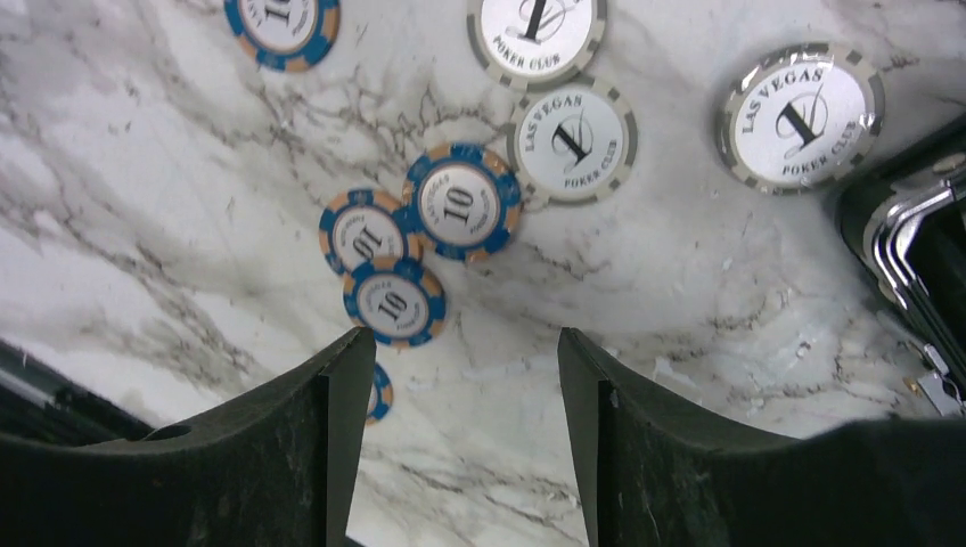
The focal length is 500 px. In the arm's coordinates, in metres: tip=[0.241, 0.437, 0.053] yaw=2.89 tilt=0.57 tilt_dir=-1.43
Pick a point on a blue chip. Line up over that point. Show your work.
Blue chip: pixel (286, 31)
Where the gripper would land: (494, 294)
Error right in the picture ≈ -0.069 m
Error up in the picture ≈ 0.090 m
Picture right, in the arm's axes = (cos(yaw), sin(yaw)) = (cos(2.89), sin(2.89)) = (-0.969, 0.249)
Picture up, in the arm's axes = (-sin(yaw), cos(yaw)) = (-0.249, -0.969)
Move = error right × picture right + error up × picture up = -0.069 × (-0.969, 0.249) + 0.090 × (-0.249, -0.969) = (0.044, -0.104) m
Goal = tip + move = (0.241, 0.437) + (0.044, -0.104) = (0.285, 0.333) m
Distance to move = √(0.044² + (-0.104)²) = 0.113 m
Lined up to begin with (within 0.02 m)? 0.113 ≥ 0.02, so no
